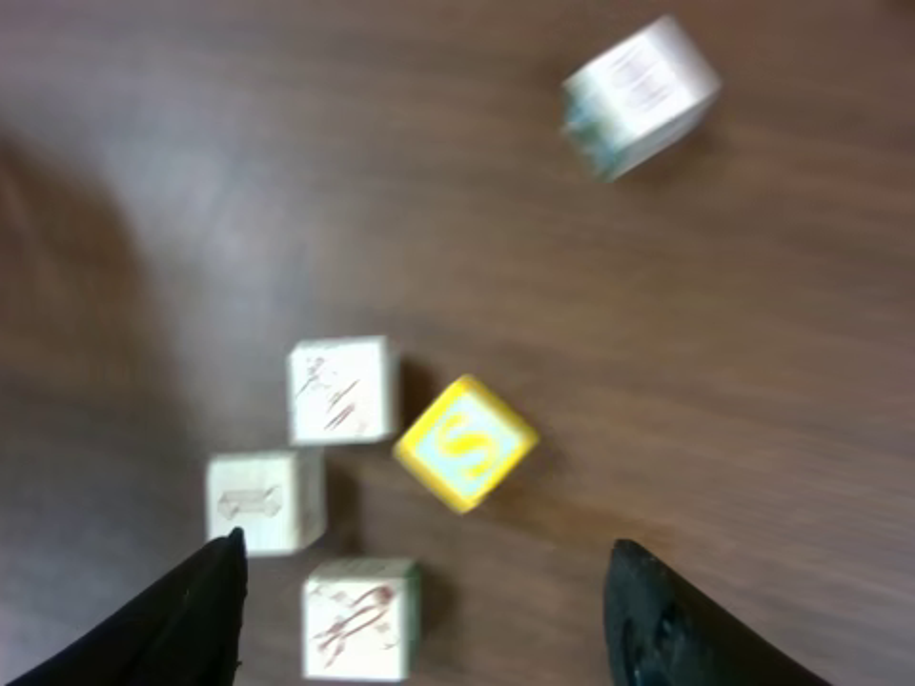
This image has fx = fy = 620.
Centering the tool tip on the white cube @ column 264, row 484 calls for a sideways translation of 5.0 centimeters left.
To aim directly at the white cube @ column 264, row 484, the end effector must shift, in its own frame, down.
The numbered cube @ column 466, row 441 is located 9.0 centimeters from the end effector's fingertips.
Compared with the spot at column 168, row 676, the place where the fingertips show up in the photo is higher.
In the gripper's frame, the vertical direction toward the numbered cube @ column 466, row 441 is down.
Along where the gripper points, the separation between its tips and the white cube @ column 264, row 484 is 8.2 centimeters.
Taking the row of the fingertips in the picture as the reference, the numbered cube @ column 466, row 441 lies above it.
